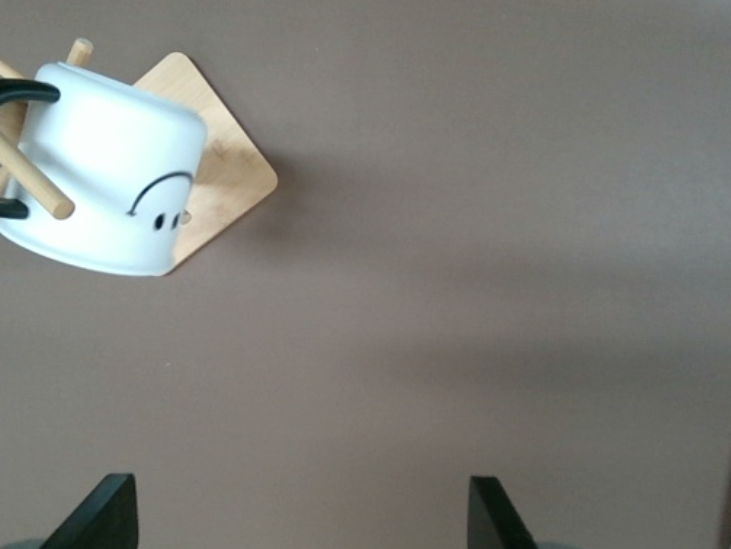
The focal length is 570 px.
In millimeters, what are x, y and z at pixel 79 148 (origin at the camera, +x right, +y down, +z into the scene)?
(-135, -59, 261)

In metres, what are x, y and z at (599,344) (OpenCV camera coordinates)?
(0.230, 0.070, 0.563)

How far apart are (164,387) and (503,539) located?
1.680ft

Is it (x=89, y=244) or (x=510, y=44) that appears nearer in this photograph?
(x=89, y=244)

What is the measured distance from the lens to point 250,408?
22.40 inches

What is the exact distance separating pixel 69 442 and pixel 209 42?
1.423ft

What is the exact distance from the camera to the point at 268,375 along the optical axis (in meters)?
0.566

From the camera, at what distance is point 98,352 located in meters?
0.565

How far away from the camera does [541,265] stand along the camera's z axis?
0.557 meters

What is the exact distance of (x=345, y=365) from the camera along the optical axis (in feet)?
1.855

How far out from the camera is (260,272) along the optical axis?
0.559 meters

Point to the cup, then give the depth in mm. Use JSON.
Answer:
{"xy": [109, 179], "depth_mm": 266}

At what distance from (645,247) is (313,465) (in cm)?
39.4

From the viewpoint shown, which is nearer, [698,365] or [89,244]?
[89,244]

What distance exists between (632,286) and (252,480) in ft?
1.407

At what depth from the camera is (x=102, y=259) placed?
0.274m

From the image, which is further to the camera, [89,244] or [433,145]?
[433,145]

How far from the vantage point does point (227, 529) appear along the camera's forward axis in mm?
579
